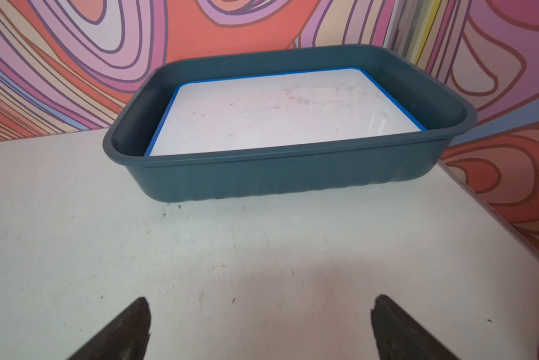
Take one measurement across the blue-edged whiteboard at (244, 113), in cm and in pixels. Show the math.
Actual span ≈ 30.4 cm
Endpoints: (160, 121), (394, 99)
Span in the image = √((394 - 160)² + (121 - 99)²) = 235 px
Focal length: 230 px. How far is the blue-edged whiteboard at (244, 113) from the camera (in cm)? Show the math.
Depth = focal length × actual span / span in the image = 230 × 30.4 / 235 = 29.8 cm
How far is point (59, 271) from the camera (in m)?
0.206
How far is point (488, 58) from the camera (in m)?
0.259
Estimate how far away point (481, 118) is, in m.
0.281
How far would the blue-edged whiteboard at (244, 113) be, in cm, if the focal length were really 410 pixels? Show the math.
Depth = focal length × actual span / span in the image = 410 × 30.4 / 235 = 53.0 cm
